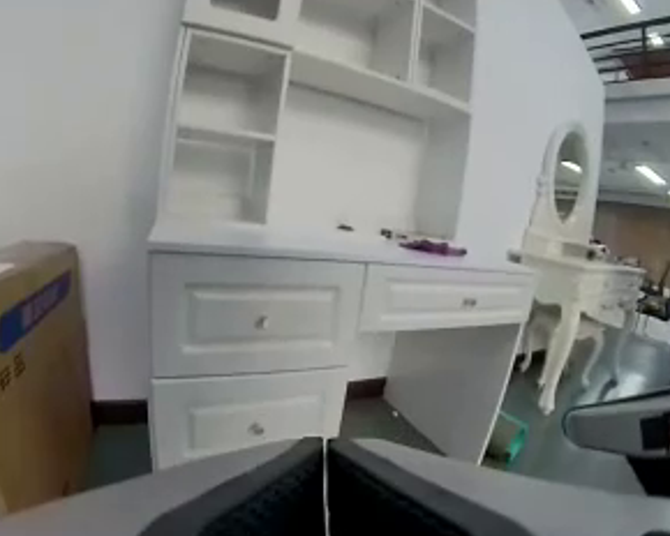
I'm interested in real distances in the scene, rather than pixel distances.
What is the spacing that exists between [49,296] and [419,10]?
51.88 inches

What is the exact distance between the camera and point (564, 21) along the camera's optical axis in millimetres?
1673

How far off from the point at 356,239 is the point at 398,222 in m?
0.442

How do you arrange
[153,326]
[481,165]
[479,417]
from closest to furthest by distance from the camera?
[153,326] → [479,417] → [481,165]

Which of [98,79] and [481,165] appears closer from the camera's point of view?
[98,79]

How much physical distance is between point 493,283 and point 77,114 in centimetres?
121.8

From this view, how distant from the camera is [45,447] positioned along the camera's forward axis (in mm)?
548

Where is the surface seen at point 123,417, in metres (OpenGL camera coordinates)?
(-0.738, -0.524, -1.051)

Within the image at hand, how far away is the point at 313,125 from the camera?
1.148 meters

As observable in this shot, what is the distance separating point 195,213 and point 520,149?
1.571m

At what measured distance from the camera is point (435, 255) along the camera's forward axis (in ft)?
2.859

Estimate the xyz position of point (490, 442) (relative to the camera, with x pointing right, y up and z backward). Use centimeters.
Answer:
(58.2, -64.6, -116.1)

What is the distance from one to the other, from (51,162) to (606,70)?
5474 millimetres

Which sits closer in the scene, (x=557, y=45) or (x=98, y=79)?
(x=98, y=79)

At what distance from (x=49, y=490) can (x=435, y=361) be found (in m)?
1.238

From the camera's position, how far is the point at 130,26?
31.73 inches

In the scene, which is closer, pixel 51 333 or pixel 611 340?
pixel 51 333

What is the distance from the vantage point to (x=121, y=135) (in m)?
0.868

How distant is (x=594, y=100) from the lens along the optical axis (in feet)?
6.378

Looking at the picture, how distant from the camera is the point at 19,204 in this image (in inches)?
30.52

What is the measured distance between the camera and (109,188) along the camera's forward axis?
88.3 centimetres

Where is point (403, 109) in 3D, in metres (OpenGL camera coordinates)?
(0.257, 0.593, -1.233)

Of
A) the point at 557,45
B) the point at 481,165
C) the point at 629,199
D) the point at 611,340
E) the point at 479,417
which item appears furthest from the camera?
the point at 629,199
